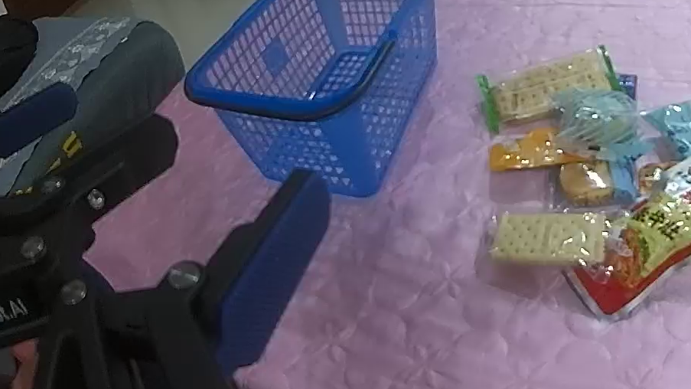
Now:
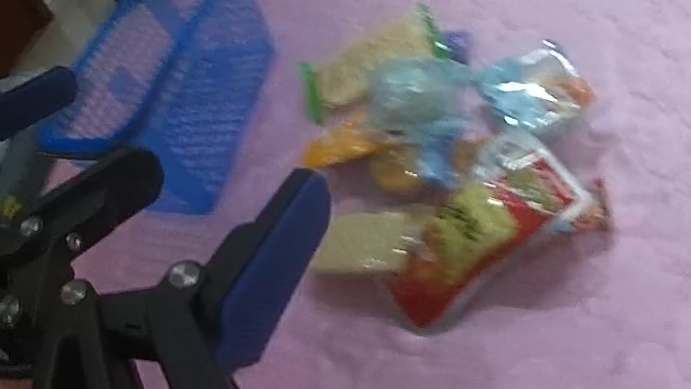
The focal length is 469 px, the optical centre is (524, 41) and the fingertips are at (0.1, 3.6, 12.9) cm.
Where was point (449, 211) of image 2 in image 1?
[648, 215]
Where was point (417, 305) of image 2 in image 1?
[610, 293]
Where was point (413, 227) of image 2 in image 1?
[612, 227]
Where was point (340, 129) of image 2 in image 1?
[523, 139]
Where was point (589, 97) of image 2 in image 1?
out of view
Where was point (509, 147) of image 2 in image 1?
out of view
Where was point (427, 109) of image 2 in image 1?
[621, 132]
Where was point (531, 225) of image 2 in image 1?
out of view
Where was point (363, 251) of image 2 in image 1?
[562, 244]
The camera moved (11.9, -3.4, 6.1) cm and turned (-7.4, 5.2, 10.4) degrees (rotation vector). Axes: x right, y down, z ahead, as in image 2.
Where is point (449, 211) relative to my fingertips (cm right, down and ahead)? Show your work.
Same point in image 1: (648, 215)
Lens distortion: too large to triangulate
Depth ≈ 26.0 cm
Right of the camera ≈ -4.4 cm
Down from the camera ≈ 10.0 cm
Offset = (right, down, depth) − fingertips = (-4.4, 10.0, 26.0) − (0.1, 3.6, 12.9) = (-4.5, 6.4, 13.1) cm
Would the fingertips close on that exact spot? no
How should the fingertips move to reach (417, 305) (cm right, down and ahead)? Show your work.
Same point in image 1: (610, 293)
Lens distortion: too large to triangulate
Depth ≈ 24.0 cm
Right of the camera ≈ -6.3 cm
Down from the camera ≈ 15.6 cm
Offset = (right, down, depth) − fingertips = (-6.3, 15.6, 24.0) − (0.1, 3.6, 12.9) = (-6.4, 12.0, 11.1) cm
Would the fingertips close on that exact spot? no
